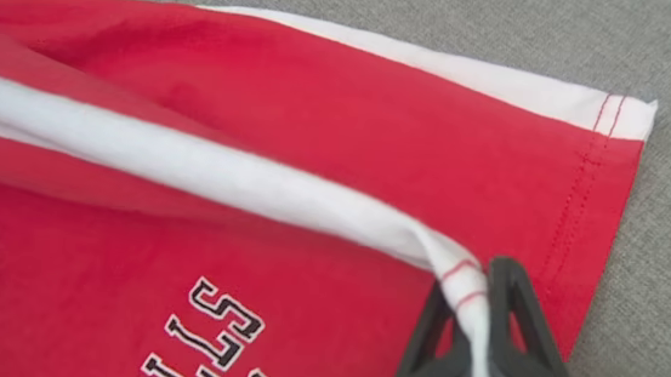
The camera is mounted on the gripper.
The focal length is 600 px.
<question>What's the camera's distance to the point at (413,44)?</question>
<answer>22.1 centimetres.</answer>
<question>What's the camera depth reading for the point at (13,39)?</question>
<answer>24.2 centimetres.</answer>
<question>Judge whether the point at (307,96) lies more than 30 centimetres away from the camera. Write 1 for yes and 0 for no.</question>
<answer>0</answer>
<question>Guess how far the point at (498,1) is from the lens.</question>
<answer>22.3 centimetres.</answer>
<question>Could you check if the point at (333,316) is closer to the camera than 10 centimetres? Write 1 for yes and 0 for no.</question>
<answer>0</answer>
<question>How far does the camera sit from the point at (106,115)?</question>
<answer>18.0 centimetres.</answer>
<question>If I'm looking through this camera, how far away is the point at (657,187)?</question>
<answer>17.1 centimetres.</answer>
